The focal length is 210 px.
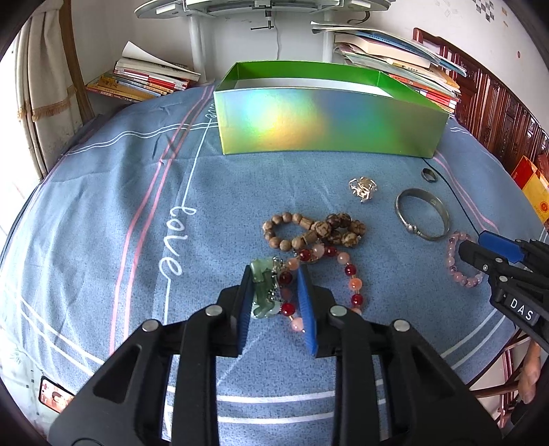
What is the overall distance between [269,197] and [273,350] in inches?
4.57

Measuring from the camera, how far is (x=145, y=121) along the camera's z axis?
1.008ft

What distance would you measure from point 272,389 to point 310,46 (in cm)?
69.1

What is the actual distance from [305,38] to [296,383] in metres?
0.687

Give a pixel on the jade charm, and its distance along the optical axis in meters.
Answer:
(263, 290), 0.108 meters

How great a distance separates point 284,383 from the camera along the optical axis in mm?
85

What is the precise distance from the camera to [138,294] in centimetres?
11.5

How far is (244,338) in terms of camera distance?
0.078 meters

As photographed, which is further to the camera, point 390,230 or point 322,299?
point 390,230

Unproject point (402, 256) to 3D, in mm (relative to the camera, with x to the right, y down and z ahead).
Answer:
(95, 29, 134)

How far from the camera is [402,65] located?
0.279m

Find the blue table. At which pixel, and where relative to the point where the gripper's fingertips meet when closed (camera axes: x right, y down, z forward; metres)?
[103,206], offset (-0.182, -0.047, 0.040)

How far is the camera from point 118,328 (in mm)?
98

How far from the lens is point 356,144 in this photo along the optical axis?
8.22 inches

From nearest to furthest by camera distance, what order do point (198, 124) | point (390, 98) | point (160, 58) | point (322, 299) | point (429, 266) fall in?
point (322, 299) → point (429, 266) → point (390, 98) → point (198, 124) → point (160, 58)

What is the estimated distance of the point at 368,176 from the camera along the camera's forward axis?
7.53 inches

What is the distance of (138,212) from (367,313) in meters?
0.197

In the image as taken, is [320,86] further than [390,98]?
Yes

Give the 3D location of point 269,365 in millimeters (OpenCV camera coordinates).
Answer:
(-2, 79, 93)
